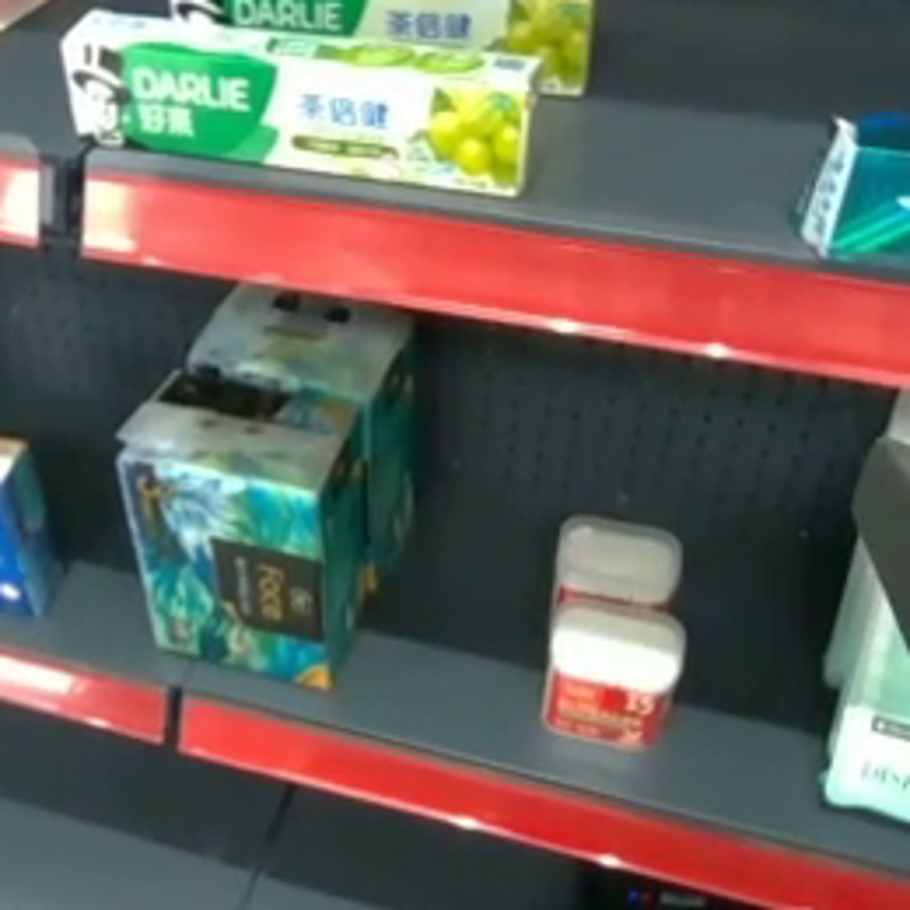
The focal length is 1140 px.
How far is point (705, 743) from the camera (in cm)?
75.9
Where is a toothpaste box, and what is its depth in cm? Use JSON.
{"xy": [463, 8], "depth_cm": 55.3}
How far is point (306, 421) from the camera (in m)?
0.700
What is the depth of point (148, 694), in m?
0.780
